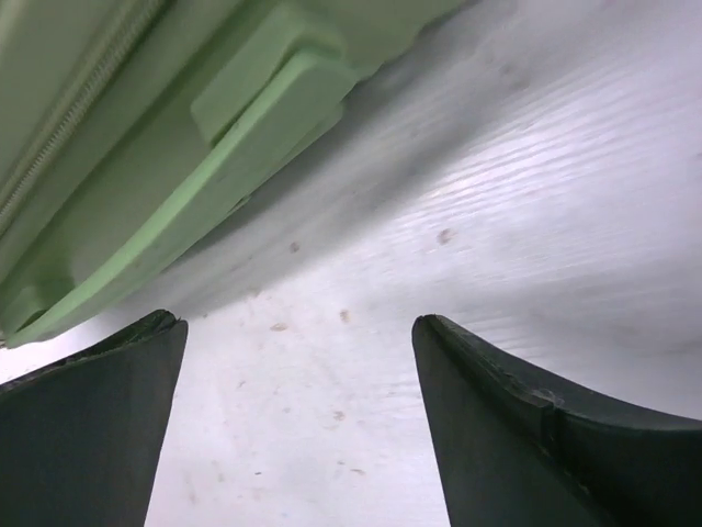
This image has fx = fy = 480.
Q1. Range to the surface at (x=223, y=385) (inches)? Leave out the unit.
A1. 11.1

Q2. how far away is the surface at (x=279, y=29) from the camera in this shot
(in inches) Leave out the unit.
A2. 4.6

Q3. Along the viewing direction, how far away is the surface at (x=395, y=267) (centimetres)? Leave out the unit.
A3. 21.7

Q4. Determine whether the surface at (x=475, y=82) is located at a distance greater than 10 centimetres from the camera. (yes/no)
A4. Yes.

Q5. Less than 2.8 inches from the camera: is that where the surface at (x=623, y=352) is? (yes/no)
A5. No.

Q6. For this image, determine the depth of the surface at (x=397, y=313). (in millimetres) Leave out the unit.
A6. 219

